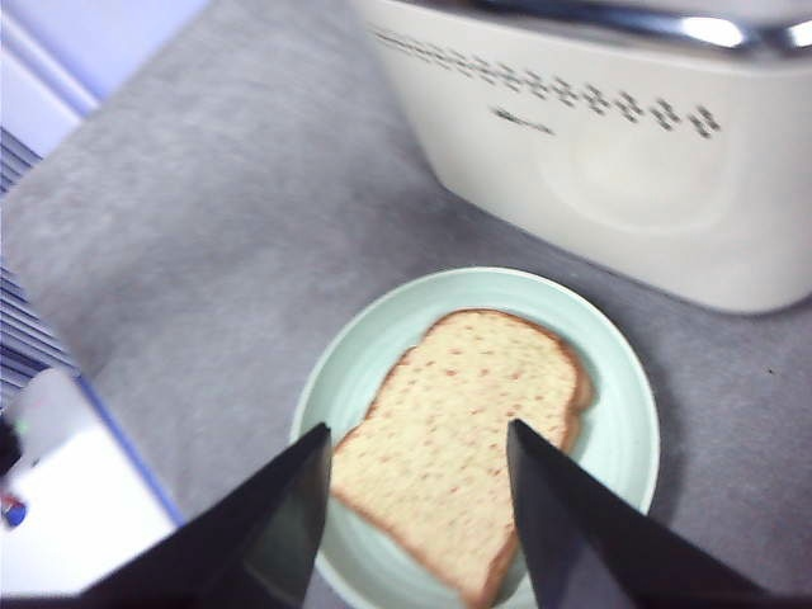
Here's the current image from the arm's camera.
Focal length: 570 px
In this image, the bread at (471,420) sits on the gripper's right.
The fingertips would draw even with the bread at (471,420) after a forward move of 16 centimeters.
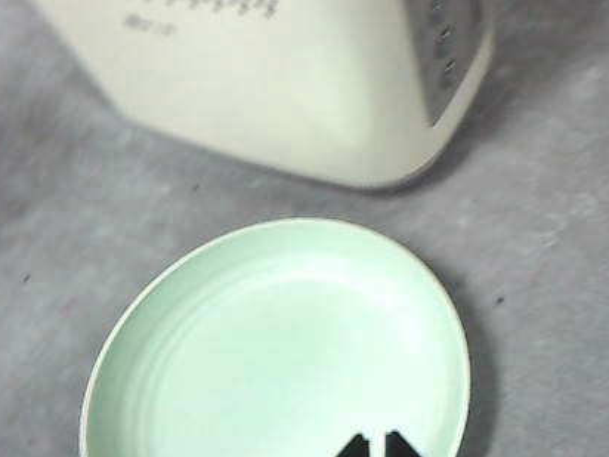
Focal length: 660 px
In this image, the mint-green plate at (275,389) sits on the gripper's left.
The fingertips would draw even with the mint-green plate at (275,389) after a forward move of 21 centimeters.
